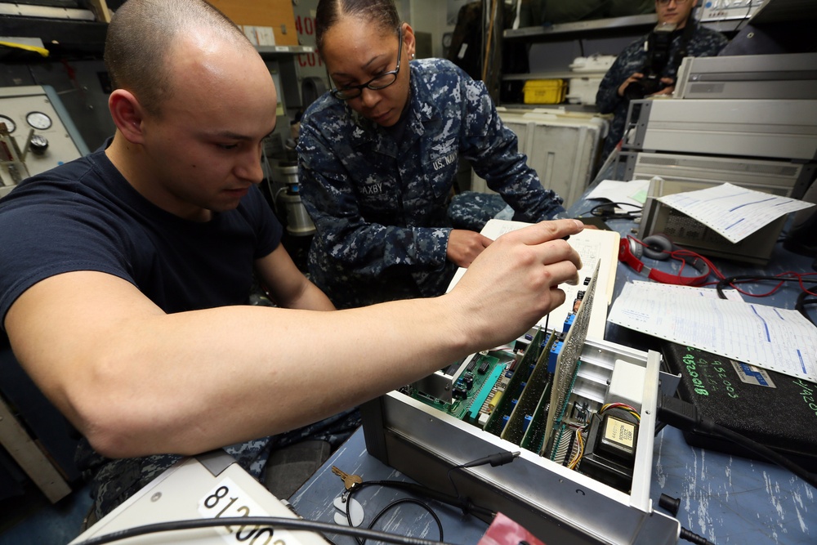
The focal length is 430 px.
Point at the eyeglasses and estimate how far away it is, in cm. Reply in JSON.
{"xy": [374, 81], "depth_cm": 72.8}
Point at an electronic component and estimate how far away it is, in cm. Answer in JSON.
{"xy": [610, 452], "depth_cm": 38.3}
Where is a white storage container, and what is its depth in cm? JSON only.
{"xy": [555, 147], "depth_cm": 174.6}
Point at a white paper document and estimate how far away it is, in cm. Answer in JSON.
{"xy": [591, 256], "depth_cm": 69.2}
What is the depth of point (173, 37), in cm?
45.8
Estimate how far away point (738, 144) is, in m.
0.909
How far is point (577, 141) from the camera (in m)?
1.679
